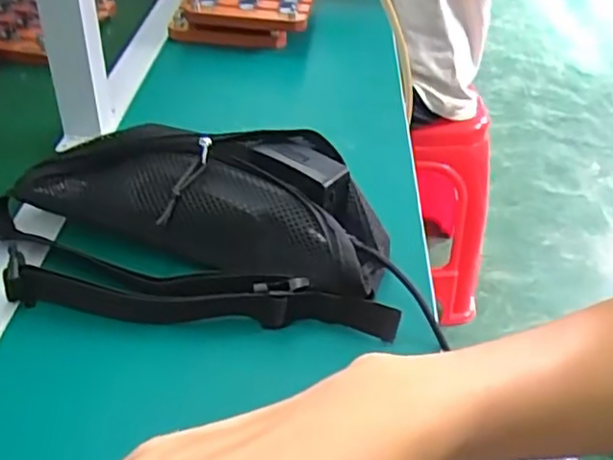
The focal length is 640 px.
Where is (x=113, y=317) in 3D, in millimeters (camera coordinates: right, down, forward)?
(-133, 60, 445)

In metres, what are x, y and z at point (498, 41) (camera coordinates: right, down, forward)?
(0.697, -0.684, 2.324)

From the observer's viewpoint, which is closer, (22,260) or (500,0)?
(22,260)

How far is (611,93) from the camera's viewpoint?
2.090 metres

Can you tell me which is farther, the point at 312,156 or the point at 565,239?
the point at 565,239

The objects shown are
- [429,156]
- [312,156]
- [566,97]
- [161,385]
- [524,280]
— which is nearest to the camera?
[161,385]

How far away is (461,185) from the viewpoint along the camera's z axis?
121.7 cm

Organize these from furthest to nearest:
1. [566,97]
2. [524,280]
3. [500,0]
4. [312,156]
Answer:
[500,0] > [566,97] > [524,280] > [312,156]

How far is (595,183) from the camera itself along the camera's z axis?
1741 millimetres

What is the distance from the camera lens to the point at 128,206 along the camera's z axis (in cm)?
49.0

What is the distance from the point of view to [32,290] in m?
0.443

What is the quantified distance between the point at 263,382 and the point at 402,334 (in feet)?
0.335

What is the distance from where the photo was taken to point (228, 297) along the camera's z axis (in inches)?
17.17

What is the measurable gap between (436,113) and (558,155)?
90.6 centimetres

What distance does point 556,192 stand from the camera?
68.03 inches

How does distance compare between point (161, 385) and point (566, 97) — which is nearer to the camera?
point (161, 385)

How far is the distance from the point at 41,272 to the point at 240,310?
0.446 feet

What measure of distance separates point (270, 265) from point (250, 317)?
47 mm

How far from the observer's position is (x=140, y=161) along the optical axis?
495 millimetres

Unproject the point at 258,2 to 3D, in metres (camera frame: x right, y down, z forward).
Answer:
(-0.060, -0.285, 0.806)

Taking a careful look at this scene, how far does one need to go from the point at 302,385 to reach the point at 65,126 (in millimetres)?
350

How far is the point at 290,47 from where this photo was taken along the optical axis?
2.612 feet

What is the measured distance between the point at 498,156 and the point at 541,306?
570 mm
